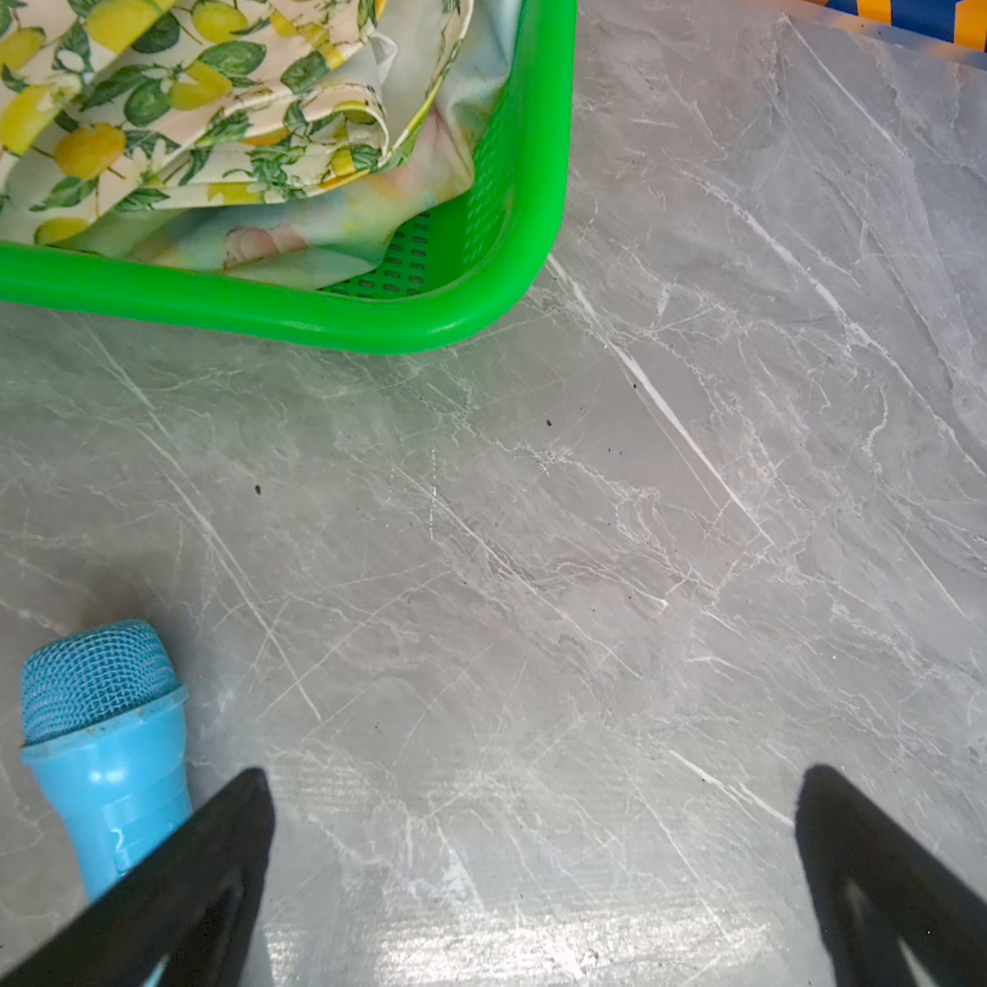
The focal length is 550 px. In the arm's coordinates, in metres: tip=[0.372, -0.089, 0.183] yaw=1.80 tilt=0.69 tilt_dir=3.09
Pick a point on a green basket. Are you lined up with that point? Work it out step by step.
Green basket: pixel (463, 296)
Where the gripper would land if lowered vertically: (462, 675)
Offset right in the image ≈ -0.010 m
Offset up in the image ≈ 0.123 m
Image right, in the arm's axes = (cos(yaw), sin(yaw)) = (cos(1.80), sin(1.80)) = (-0.227, 0.974)
Image up, in the arm's axes = (-sin(yaw), cos(yaw)) = (-0.974, -0.227)
Move = offset right × image right + offset up × image up = -0.010 × (-0.227, 0.974) + 0.123 × (-0.974, -0.227) = (-0.118, -0.038) m
Target = tip + move = (0.372, -0.089) + (-0.118, -0.038) = (0.254, -0.127) m
Length of the move = √((-0.118)² + (-0.038)²) = 0.124 m
Lined up (within 0.02 m)? 0.124 ≥ 0.02, so no
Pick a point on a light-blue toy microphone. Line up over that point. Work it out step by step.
Light-blue toy microphone: pixel (101, 690)
Where the gripper would land if lowered vertically: (462, 675)
Offset right in the image ≈ -0.125 m
Offset up in the image ≈ 0.004 m
Image right, in the arm's axes = (cos(yaw), sin(yaw)) = (cos(1.80), sin(1.80)) = (-0.227, 0.974)
Image up, in the arm's axes = (-sin(yaw), cos(yaw)) = (-0.974, -0.227)
Move = offset right × image right + offset up × image up = -0.125 × (-0.227, 0.974) + 0.004 × (-0.974, -0.227) = (0.024, -0.123) m
Target = tip + move = (0.372, -0.089) + (0.024, -0.123) = (0.396, -0.212) m
Length of the move = √(0.024² + (-0.123)²) = 0.125 m
Lined up to begin with (within 0.02 m)? 0.125 ≥ 0.02, so no
